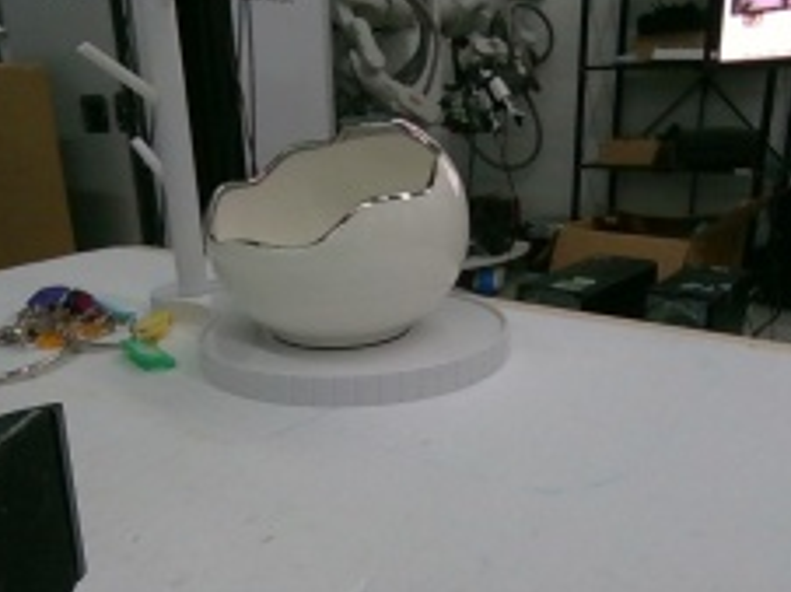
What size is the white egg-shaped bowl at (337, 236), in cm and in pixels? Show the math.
Physical size ≈ 12.1 cm
Opposite edges: (222, 282), (465, 202)
Size in the image = sqrt((465 - 222)^2 + (282 - 202)^2) = 256 px
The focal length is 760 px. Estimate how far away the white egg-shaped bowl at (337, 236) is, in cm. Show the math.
Depth = focal length * physical size / size in the image = 760 * 12.1 / 256 = 35.9 cm
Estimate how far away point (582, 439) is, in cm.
30.3
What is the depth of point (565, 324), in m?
0.452
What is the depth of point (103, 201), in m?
1.968
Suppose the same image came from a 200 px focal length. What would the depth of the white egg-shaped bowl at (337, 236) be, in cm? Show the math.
Depth = focal length * physical size / size in the image = 200 * 12.1 / 256 = 9.5 cm
